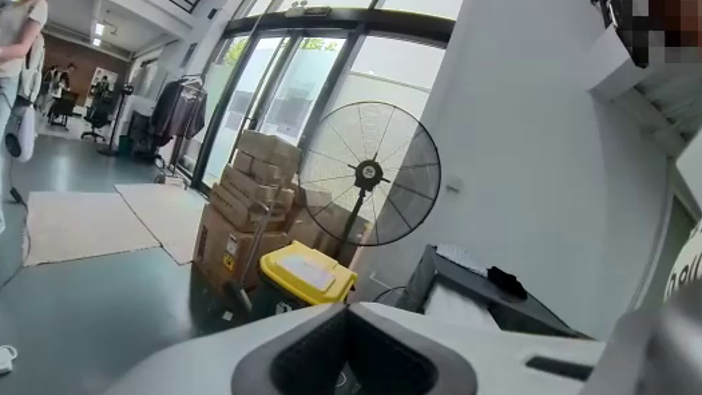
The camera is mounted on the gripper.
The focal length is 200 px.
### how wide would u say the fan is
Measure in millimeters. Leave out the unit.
787

